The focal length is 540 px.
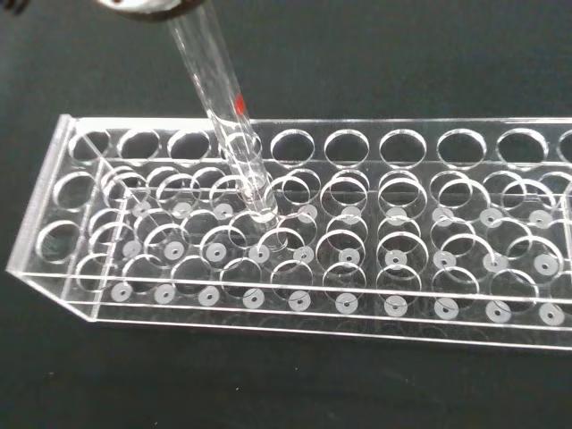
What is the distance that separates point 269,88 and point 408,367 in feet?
0.63

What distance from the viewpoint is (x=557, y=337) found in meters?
0.26

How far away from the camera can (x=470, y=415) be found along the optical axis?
0.25 metres

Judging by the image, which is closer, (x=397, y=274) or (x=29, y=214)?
(x=29, y=214)

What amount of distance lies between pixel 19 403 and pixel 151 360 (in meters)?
0.07

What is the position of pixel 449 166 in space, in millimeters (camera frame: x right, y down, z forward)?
(70, -21, 241)

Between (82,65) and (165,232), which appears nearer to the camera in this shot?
(165,232)

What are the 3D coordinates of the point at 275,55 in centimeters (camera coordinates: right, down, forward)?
(-0.8, -10.6, 36.4)

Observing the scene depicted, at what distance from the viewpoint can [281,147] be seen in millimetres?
327

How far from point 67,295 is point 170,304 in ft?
0.17

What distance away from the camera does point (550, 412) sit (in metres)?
0.24

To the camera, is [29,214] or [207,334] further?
[207,334]

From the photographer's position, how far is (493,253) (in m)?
0.28

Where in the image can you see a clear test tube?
[224, 107]

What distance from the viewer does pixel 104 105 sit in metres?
0.36

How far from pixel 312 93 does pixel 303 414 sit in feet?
0.63

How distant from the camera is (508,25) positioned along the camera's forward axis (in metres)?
0.35

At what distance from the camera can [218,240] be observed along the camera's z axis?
29.8 centimetres
